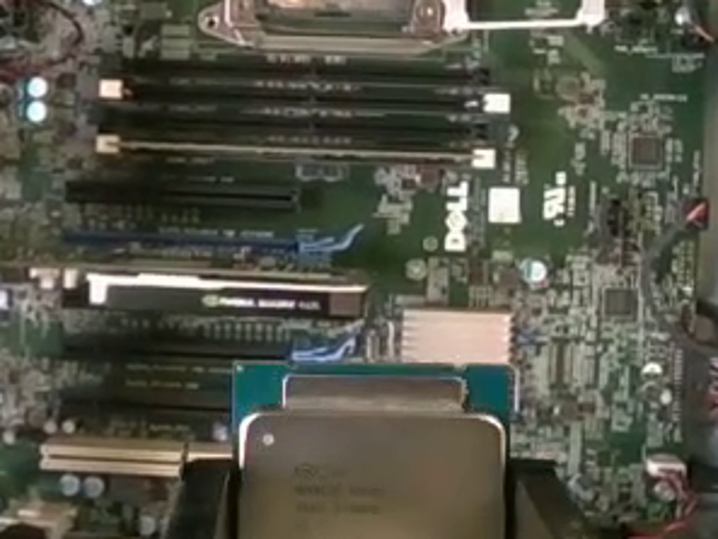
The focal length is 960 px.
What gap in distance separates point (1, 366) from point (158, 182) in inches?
3.81

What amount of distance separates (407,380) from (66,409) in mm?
237

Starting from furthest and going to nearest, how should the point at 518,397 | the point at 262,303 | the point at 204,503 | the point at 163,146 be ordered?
the point at 518,397, the point at 163,146, the point at 262,303, the point at 204,503

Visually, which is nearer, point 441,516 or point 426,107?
point 441,516

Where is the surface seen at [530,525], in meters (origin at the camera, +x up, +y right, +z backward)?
(-0.038, 0.025, -0.147)

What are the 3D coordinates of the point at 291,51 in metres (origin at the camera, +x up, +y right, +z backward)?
(0.084, -0.026, -0.361)

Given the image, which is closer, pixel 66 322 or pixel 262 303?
pixel 262 303

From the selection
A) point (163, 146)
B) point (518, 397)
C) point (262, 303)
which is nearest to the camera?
point (262, 303)

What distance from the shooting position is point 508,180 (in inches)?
14.63

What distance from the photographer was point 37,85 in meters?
0.352

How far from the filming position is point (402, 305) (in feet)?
1.228

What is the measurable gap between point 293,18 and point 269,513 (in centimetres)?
24.3

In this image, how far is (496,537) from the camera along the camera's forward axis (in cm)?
16.0

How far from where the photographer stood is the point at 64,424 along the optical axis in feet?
1.203

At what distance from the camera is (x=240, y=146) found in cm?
36.3

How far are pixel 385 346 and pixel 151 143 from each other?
119mm

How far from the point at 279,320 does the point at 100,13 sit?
138 mm

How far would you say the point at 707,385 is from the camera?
1.242ft

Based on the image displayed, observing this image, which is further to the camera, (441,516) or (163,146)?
(163,146)

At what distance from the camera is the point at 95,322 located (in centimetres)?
37.1

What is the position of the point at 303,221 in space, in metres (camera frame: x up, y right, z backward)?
(0.019, -0.022, -0.369)

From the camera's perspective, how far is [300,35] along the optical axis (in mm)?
361

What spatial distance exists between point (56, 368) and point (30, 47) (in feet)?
0.414
